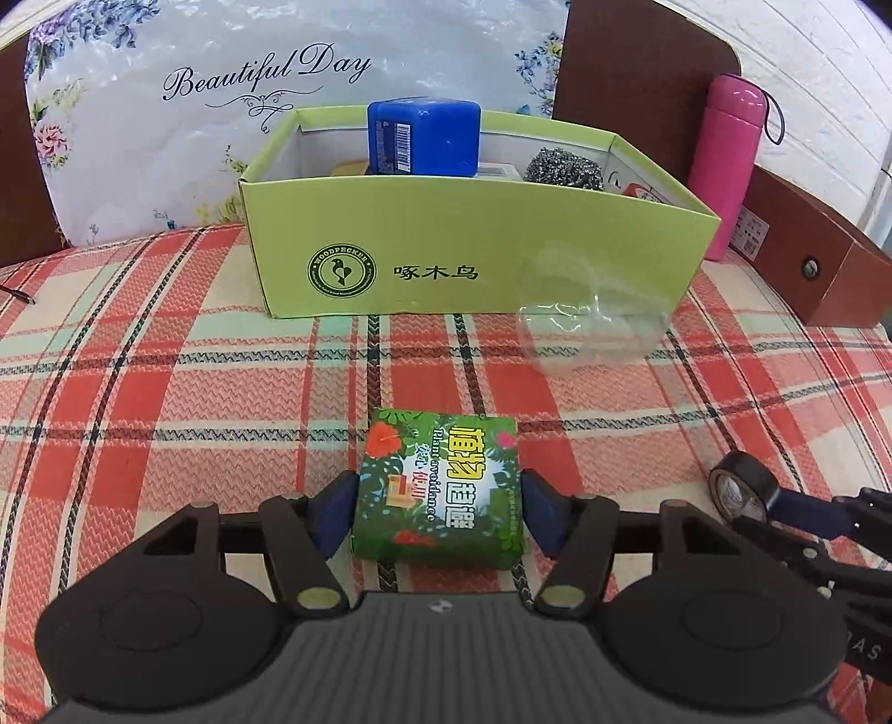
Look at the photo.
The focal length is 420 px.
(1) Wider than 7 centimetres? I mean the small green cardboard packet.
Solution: No
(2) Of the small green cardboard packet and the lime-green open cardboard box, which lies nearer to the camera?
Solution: The small green cardboard packet.
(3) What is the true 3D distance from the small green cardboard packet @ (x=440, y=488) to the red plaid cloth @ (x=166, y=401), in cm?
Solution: approx 15.0 centimetres
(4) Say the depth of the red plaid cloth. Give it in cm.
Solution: Close to 18.0 centimetres.
